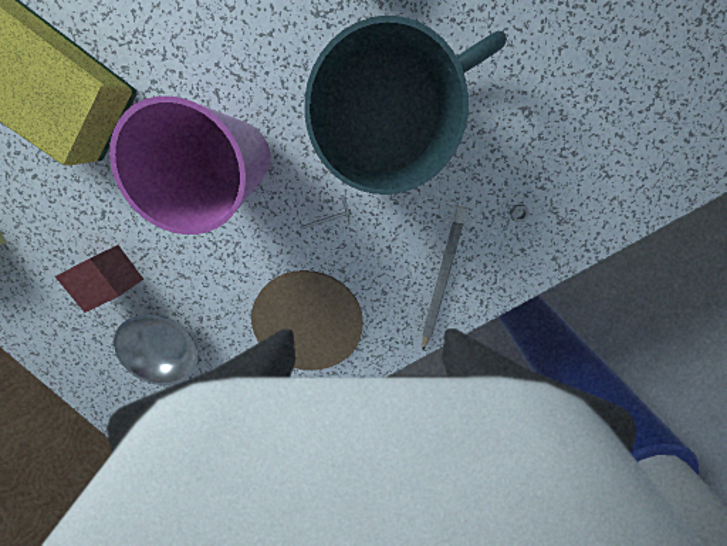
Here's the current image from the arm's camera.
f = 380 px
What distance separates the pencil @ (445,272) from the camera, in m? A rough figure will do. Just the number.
0.32
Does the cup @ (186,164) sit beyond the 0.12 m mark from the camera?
yep
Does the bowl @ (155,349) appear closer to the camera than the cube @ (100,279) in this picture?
nope
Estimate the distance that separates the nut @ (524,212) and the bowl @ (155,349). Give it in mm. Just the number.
356
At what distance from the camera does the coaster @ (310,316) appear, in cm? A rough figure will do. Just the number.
34
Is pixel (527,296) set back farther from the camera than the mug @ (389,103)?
yep
